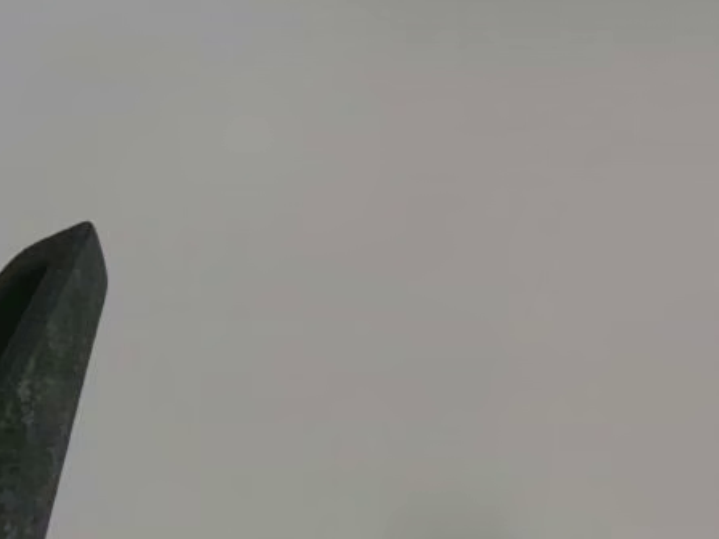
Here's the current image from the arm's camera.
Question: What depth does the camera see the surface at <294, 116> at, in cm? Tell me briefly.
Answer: About 33.3 cm.

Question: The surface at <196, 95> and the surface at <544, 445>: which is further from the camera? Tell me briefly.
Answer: My answer is the surface at <196, 95>.

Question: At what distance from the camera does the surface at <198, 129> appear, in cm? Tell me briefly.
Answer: That's 33.1 cm.

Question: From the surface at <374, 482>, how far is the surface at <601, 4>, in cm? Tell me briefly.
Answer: About 22.6 cm, straight-line.

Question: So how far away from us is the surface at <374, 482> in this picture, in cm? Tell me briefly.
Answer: Around 22.3 cm.

